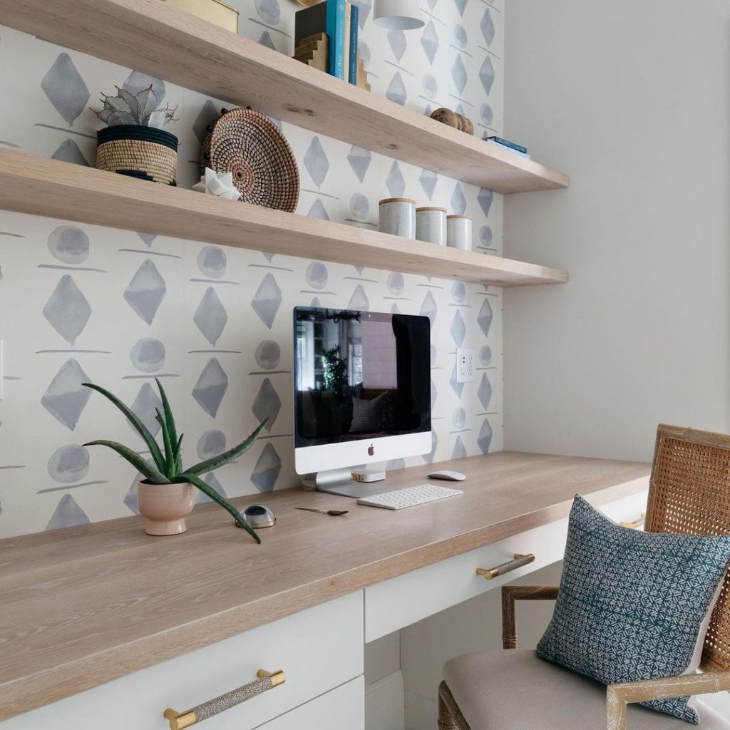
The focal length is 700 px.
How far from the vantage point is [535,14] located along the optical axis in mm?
2658

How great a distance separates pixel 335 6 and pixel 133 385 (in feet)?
3.42

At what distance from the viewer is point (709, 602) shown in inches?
47.4

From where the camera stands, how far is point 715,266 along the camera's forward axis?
7.34ft

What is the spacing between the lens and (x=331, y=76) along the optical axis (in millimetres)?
1607

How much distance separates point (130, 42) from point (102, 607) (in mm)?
1050

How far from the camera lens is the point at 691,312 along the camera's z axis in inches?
90.0

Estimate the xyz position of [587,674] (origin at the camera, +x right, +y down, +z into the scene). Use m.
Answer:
(0.41, 0.57, 1.28)

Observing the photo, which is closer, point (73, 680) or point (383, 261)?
point (73, 680)

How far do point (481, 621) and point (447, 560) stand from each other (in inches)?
37.8

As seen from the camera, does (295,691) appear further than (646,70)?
No

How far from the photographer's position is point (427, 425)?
2.03 metres

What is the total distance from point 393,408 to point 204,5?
1.07m

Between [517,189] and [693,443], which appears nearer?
[693,443]

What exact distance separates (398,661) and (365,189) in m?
1.57

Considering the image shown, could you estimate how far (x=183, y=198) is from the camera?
1.31m

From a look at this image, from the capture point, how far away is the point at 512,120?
2.73 m

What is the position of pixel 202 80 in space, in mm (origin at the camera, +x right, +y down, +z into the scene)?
(-365, -637, 1566)

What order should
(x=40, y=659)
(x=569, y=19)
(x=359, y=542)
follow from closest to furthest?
(x=40, y=659) < (x=359, y=542) < (x=569, y=19)

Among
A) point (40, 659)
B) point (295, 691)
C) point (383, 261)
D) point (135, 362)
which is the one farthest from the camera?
point (383, 261)

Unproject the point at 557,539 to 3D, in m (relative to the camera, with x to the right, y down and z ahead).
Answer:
(0.47, 0.42, 1.69)

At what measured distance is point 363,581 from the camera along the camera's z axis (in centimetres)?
115

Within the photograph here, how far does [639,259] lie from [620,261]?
0.21ft
